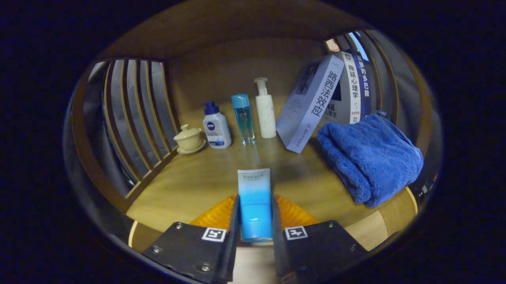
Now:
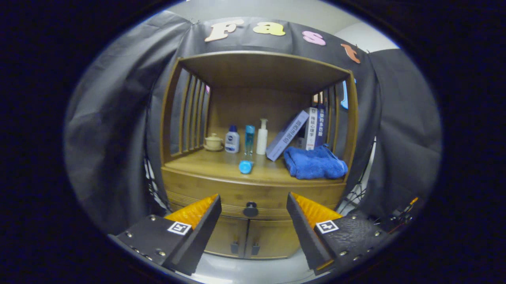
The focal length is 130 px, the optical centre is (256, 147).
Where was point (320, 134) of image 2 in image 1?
[366, 93]
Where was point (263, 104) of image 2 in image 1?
[251, 57]
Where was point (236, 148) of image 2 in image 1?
[226, 140]
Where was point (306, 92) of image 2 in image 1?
[315, 37]
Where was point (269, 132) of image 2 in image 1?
[273, 97]
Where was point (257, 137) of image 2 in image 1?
[257, 110]
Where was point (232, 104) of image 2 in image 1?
[201, 71]
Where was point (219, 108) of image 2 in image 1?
[183, 83]
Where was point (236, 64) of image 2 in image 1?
out of view
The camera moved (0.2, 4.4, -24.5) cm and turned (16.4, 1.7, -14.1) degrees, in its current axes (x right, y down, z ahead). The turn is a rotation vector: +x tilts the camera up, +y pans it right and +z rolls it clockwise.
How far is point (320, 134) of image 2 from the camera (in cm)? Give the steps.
Match in image 1: (366, 93)
Lens distortion: too large to triangulate
Depth: about 45.0 cm
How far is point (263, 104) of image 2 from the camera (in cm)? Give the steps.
Match in image 1: (251, 57)
Lens distortion: too large to triangulate
Depth: about 60.3 cm
